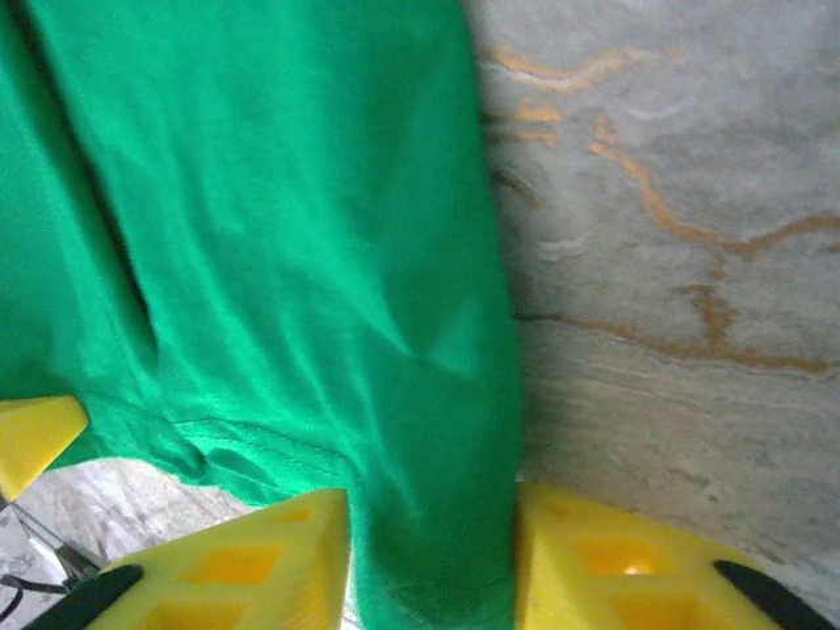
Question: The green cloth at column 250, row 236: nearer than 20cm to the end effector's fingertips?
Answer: Yes.

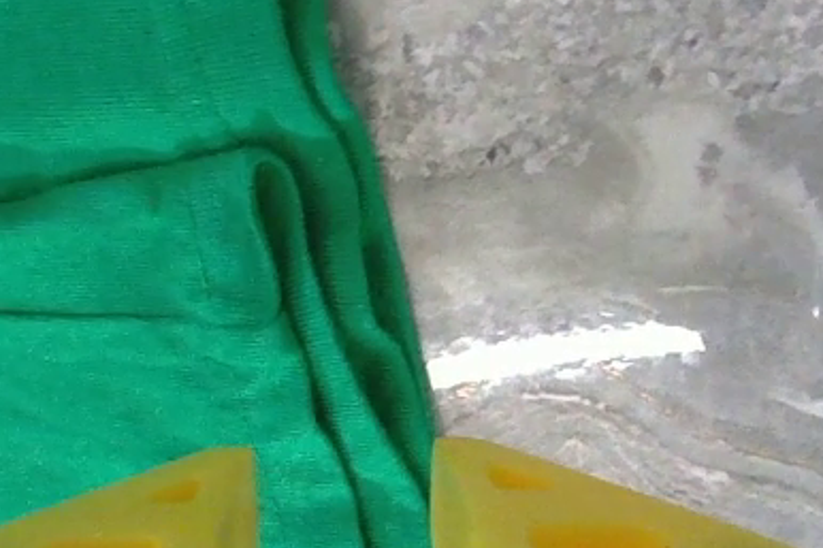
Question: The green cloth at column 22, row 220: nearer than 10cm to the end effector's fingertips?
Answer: Yes.

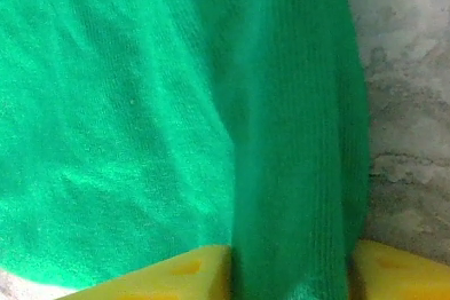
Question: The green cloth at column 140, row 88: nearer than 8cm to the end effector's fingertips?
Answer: Yes.

